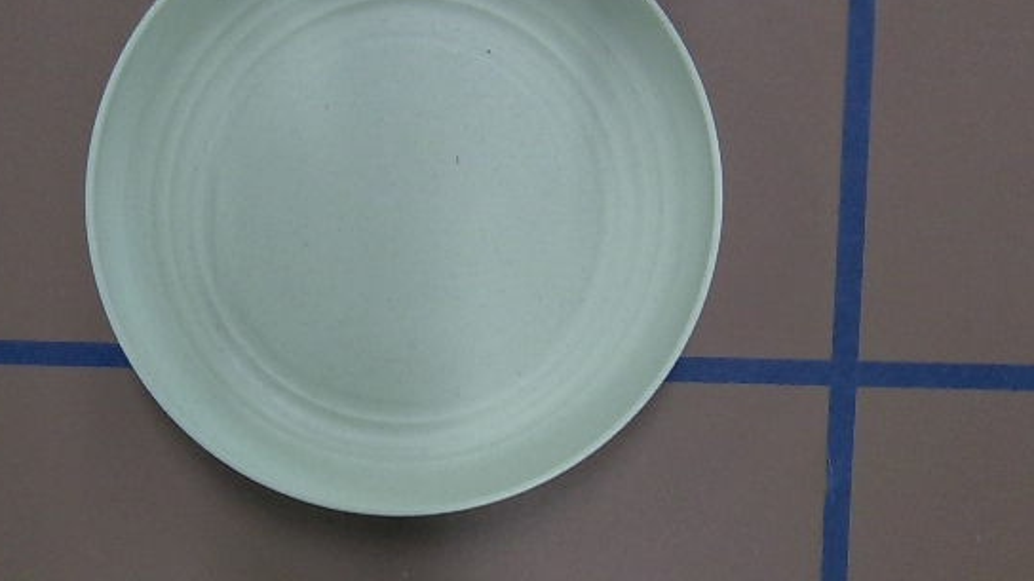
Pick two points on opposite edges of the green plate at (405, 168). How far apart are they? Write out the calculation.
Actual size ~ 22.9 cm
Opposite edges: (88, 206), (719, 206)
Size in pixels = 719 - 88 = 631 px
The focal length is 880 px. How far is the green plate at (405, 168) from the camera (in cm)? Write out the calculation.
Distance = focal length * actual size / size in pixels = 880 * 22.9 / 631 = 31.9 cm
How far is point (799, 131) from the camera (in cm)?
34.1
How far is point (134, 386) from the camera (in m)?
0.356
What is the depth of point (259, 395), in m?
0.339
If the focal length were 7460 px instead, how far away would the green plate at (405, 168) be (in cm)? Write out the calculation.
Distance = focal length * actual size / size in pixels = 7460 * 22.9 / 631 = 270.7 cm
